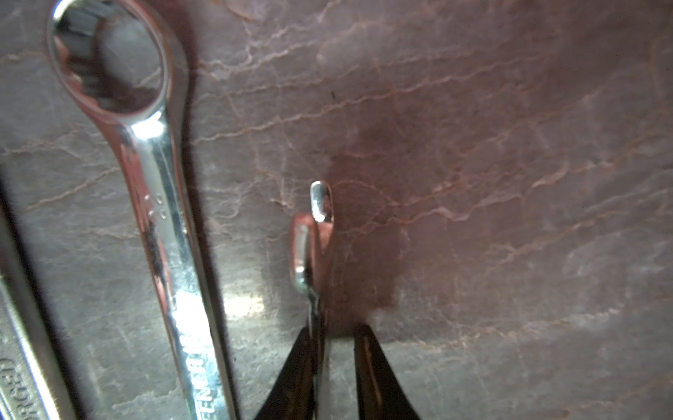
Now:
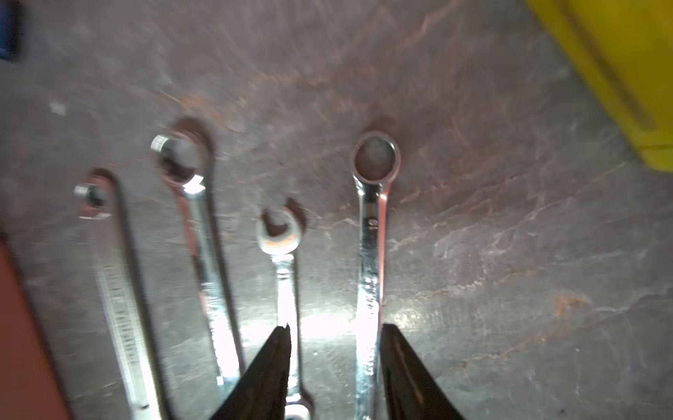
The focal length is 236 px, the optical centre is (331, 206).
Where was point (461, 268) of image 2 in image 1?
[596, 290]
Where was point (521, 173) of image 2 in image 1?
out of view
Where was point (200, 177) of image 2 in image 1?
[166, 109]
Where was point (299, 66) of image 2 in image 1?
out of view
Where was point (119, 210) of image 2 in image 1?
out of view
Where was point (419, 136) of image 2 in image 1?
[590, 70]
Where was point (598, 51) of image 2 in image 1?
out of view
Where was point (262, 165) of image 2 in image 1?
[297, 97]
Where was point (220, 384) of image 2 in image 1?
out of view
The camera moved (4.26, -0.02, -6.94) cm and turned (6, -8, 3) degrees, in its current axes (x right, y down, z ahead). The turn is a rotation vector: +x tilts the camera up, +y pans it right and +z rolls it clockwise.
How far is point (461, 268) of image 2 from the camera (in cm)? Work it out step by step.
Same point in image 1: (596, 290)
Lens distortion: small
Without the rotation = (596, 290) rotated by (-6, 8, -3) degrees = (708, 321)
Disparity in x = 708 - 461 = 247 px
Pixels from centre = 708 - 331 = 377 px
Depth = (focal length × move right - pixels from centre × move ahead) / disparity = (236 × 4.26 - 377 × (-6.94)) / 247 = (1005.36 - (-2616.38)) / 247 = 3621.74 / 247 = 14.7 cm
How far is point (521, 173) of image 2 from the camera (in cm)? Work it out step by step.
Same point in image 1: out of view, so can't triangulate
Estimated depth ≈ 13.6 cm
